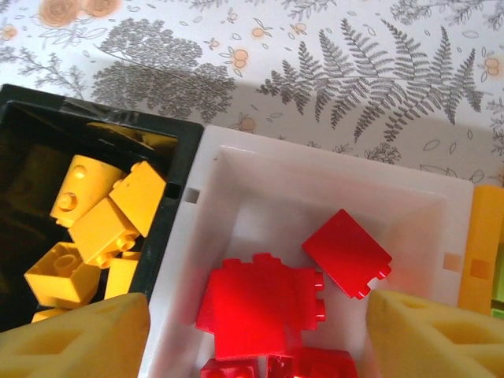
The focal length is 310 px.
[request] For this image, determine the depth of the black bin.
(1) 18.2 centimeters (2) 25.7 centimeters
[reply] 1
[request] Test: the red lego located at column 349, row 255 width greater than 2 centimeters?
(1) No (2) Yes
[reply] 2
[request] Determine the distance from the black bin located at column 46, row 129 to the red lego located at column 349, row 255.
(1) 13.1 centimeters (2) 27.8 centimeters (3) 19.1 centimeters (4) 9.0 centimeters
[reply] 3
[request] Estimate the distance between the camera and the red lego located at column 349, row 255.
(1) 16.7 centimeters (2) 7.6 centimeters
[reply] 1
